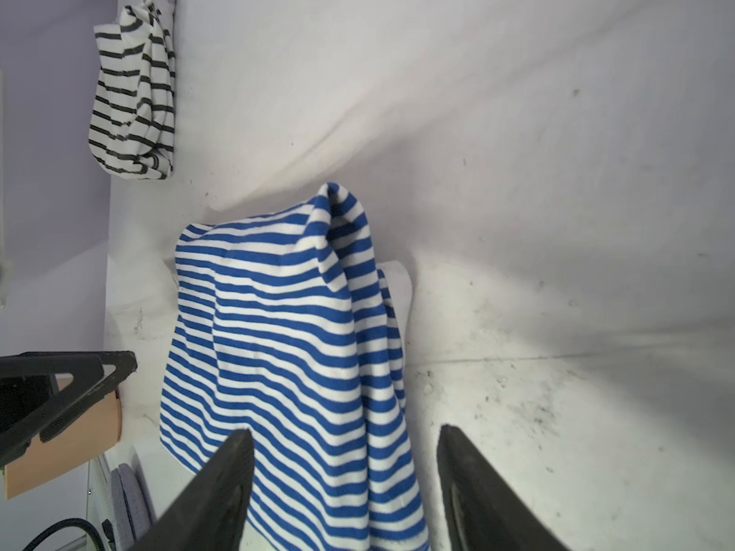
<question>how much left or right till im lined up with the striped cloth at pixel (284,364)
(Unit: inches)</question>
<answer>1.0 left</answer>
<question>Does the TCP fall short of the striped cloth at pixel (284,364) after 0.8 inches along its heading? Yes or no?</question>
<answer>Yes</answer>
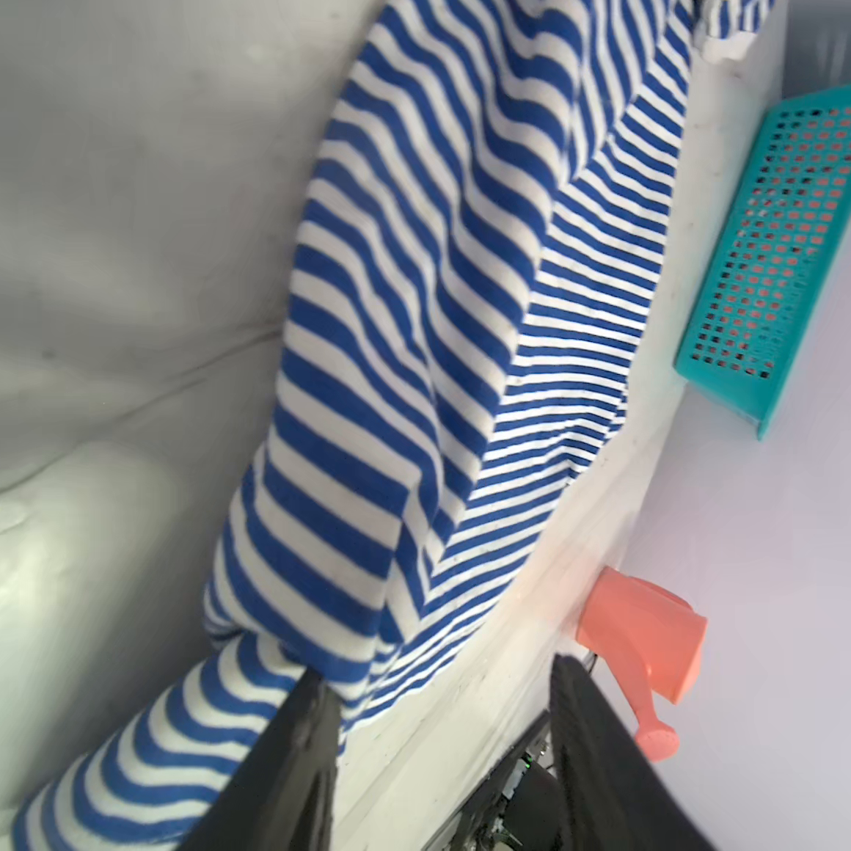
<question>how much left or right till im lined up with the striped cloth at pixel (486,213)
(Unit: inches)</question>
<answer>0.4 right</answer>
<question>Does the TCP fall short of the striped cloth at pixel (486,213) after 6 inches along its heading? Yes or no?</question>
<answer>No</answer>
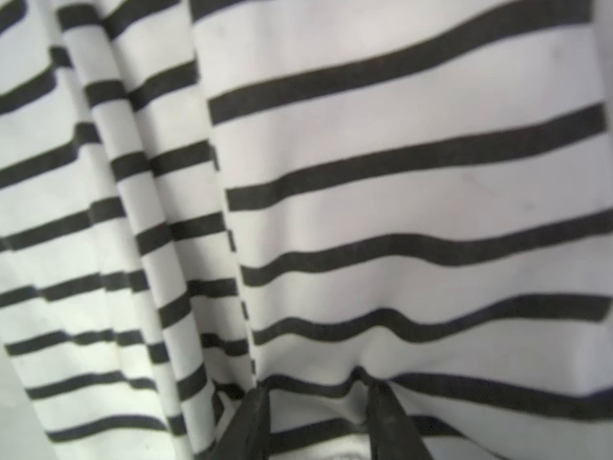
<question>how much left or right till im lined up with the striped cloth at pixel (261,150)
(Unit: inches)</question>
<answer>0.5 left</answer>
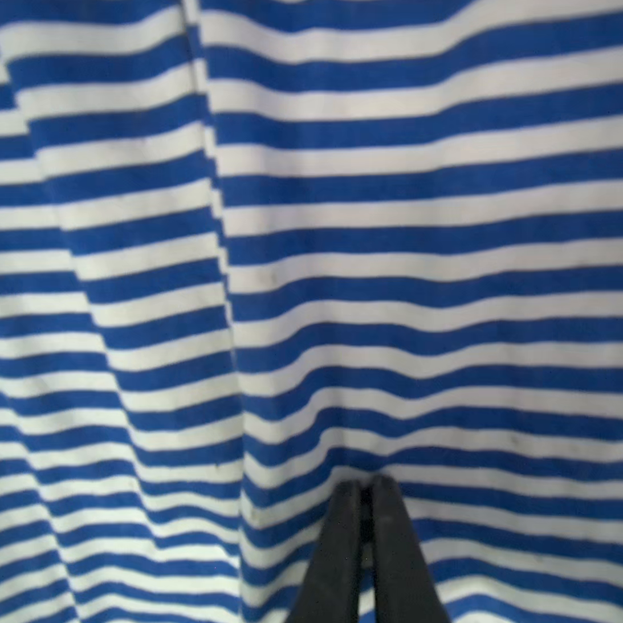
<question>how much left or right till im lined up with the striped cloth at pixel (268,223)
(Unit: inches)</question>
<answer>0.7 left</answer>
